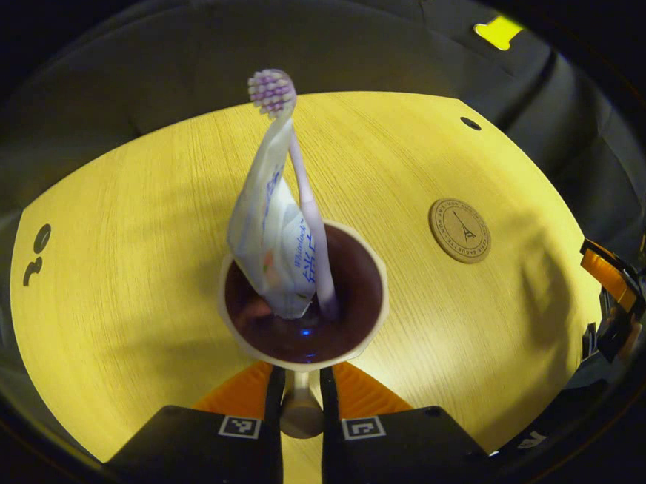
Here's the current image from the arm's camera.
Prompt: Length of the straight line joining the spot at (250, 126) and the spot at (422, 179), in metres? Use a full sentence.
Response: The distance from the spot at (250, 126) to the spot at (422, 179) is 0.250 m.

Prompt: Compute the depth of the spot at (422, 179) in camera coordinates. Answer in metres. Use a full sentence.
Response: The image puts the spot at (422, 179) at a depth of 0.285 m.

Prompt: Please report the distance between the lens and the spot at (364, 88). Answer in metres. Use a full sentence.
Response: The range from the camera to the spot at (364, 88) is 0.365 m.

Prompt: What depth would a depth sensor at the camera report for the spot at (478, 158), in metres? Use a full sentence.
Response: Seen from the camera, the spot at (478, 158) lies at a depth of 0.341 m.

